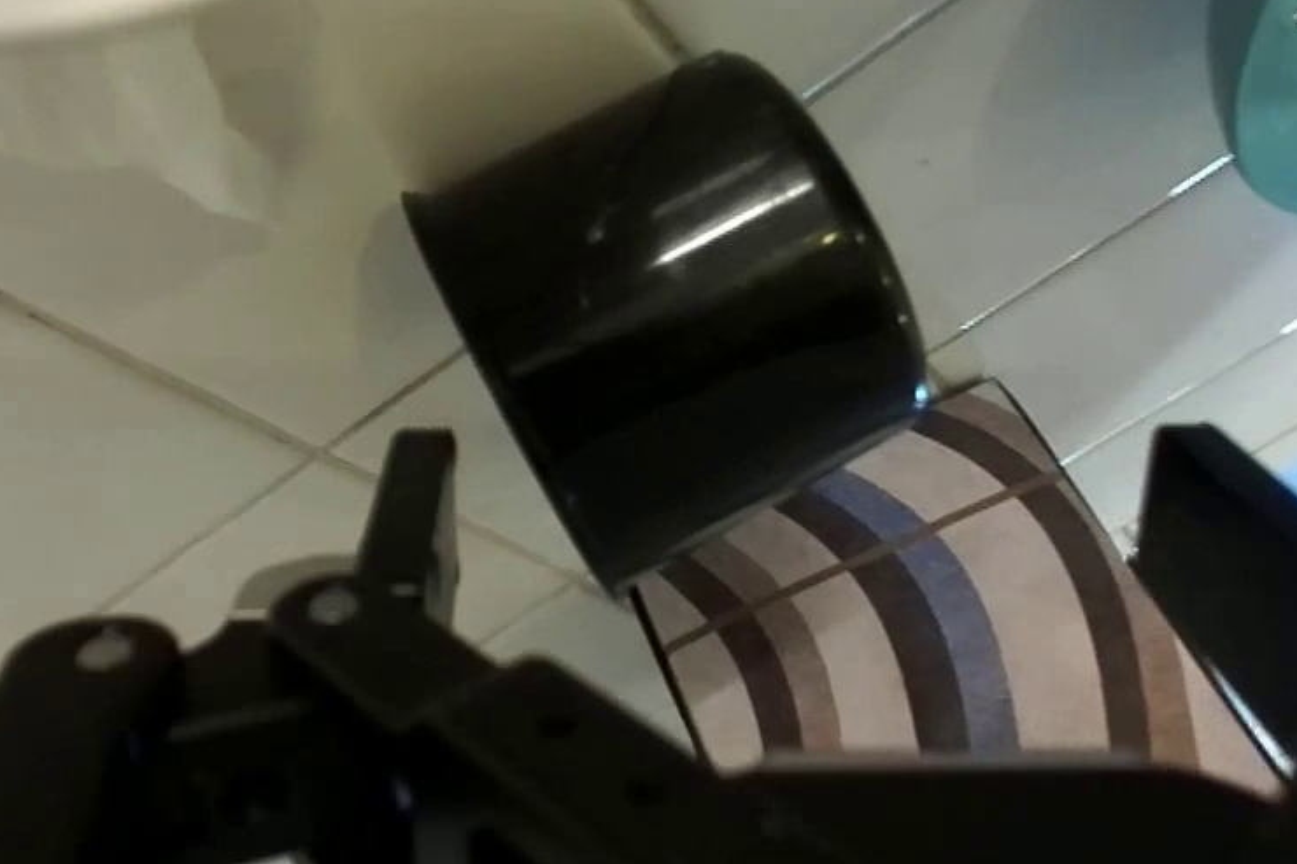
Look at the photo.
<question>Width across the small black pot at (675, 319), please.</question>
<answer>5.9 centimetres</answer>
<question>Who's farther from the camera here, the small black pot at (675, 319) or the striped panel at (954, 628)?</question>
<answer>The striped panel</answer>
